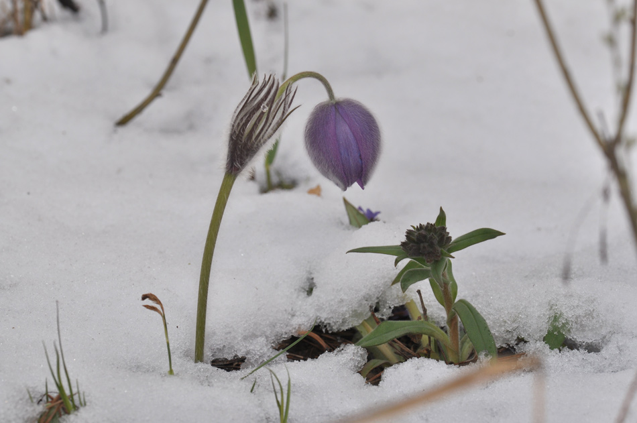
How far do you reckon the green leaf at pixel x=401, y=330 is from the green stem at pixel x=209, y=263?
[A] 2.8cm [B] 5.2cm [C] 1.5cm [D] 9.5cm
[D]
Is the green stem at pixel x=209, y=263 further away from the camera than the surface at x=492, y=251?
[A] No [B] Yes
[A]
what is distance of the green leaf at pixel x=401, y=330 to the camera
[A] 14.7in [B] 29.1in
[A]
